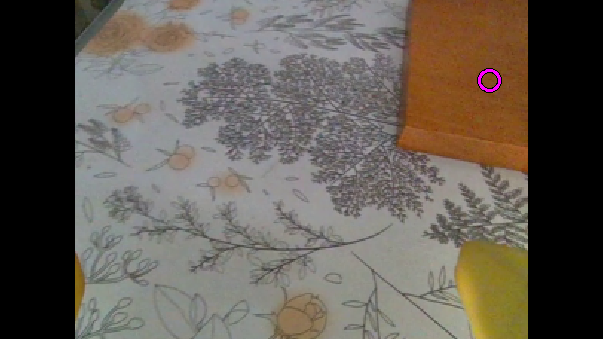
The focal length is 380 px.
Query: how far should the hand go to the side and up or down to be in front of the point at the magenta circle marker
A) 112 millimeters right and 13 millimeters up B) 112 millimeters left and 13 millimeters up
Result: A
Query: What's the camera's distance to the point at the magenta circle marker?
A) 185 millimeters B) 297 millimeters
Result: A
